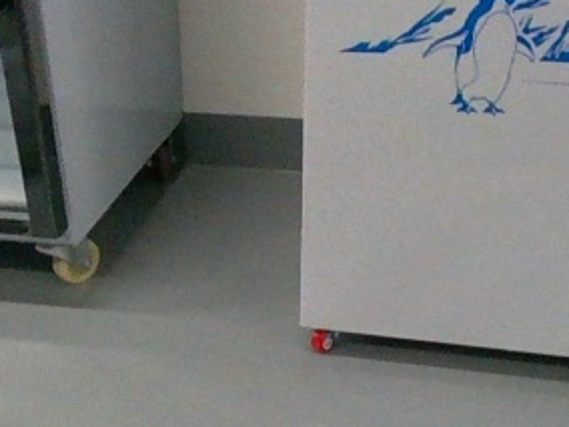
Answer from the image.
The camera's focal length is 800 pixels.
The camera's distance to the spot at (465, 135) comes out to 798 millimeters.
The spot at (63, 249) has a depth from the camera of 1107 millimeters.
The spot at (25, 125) lies at roughly 966 millimeters from the camera.
Comparing the spot at (57, 135) with the spot at (411, 69), the object at greater depth is the spot at (57, 135).
In this image, the depth of the spot at (51, 207) is roughly 1006 millimeters.
A string stretched from the spot at (43, 179) to the spot at (57, 135) would measure 58 millimeters.
The spot at (411, 69) lies at a distance from the spot at (51, 207) of about 485 millimeters.
